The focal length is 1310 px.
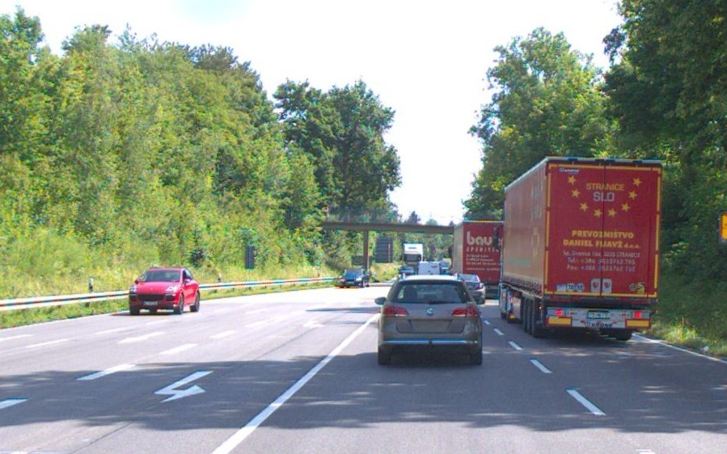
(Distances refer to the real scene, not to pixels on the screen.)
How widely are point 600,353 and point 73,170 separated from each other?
1823 inches

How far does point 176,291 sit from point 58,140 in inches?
1324

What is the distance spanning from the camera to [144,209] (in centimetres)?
7960

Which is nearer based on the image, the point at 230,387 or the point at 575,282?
the point at 230,387

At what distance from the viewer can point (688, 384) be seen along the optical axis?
18355 mm

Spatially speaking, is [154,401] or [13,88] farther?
[13,88]

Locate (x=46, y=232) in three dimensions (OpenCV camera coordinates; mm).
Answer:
(-15202, 270, 64060)

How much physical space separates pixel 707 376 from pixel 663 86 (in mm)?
28760

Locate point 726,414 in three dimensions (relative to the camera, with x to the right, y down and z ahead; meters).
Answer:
(4.05, 2.00, 14.30)

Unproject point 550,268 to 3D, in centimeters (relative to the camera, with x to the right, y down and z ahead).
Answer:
(406, 86, 2817)

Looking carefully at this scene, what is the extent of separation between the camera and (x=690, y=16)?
2305 centimetres

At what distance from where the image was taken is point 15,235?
2335 inches

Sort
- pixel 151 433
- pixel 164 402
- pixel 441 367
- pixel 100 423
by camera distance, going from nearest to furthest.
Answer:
pixel 151 433 < pixel 100 423 < pixel 164 402 < pixel 441 367

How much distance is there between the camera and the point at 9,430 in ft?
44.1

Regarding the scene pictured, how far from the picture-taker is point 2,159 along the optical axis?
218 feet

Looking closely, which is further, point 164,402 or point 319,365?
point 319,365

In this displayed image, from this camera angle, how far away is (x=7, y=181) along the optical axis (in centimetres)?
6041

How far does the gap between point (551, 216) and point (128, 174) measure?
179 feet

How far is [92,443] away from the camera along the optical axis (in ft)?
39.9

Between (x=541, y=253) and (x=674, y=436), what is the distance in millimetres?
17967

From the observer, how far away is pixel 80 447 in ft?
39.0

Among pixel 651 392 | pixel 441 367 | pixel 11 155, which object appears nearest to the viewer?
pixel 651 392

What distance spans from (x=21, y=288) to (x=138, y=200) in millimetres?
29358
